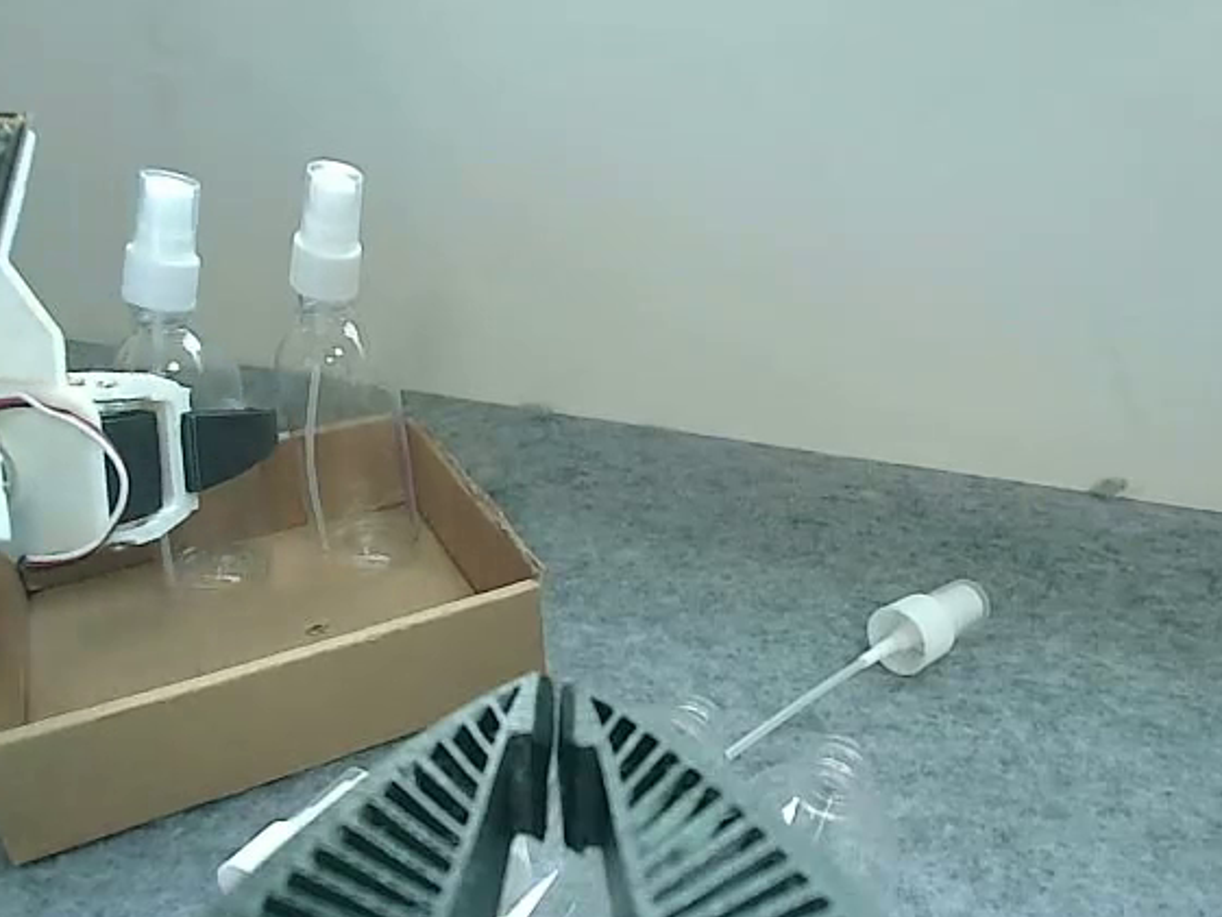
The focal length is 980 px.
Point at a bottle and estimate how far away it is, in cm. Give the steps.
Pixel: (362, 506)
Opposite edges: (305, 202), (367, 567)
Span in pixels = sqrt((367 - 305)**2 + (567 - 202)**2) = 370 px
Real span ~ 13.7 cm
Distance = focal length * real span / span in pixels = 980 * 13.7 / 370 = 36.3 cm
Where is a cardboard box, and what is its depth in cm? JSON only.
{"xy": [125, 702], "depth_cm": 24.7}
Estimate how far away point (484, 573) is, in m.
0.34
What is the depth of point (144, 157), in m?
0.53
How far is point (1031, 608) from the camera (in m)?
0.34
